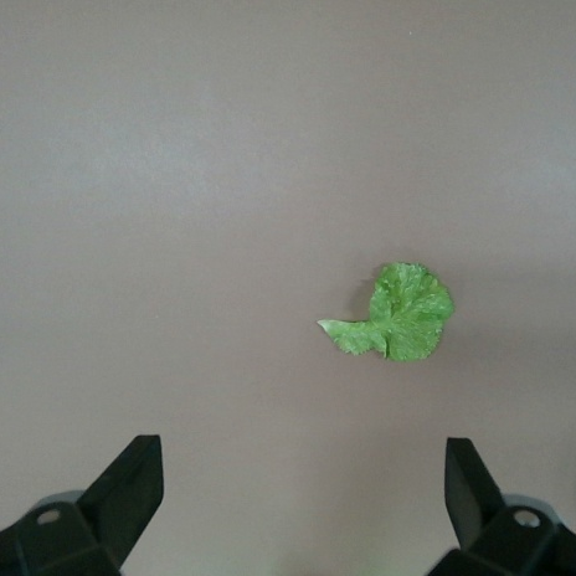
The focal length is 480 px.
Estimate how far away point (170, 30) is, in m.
0.571
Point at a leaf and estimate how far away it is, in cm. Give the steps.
Position in the image: (411, 306)
Opposite edges: (354, 354), (439, 282)
Apparent span = sqrt((439 - 354)^2 + (354 - 282)^2) = 111 px
Actual span: about 14.4 cm
Distance = focal length * actual span / apparent span = 480 * 14.4 / 111 = 62.3 cm
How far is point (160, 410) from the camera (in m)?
0.643
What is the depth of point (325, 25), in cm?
57.4
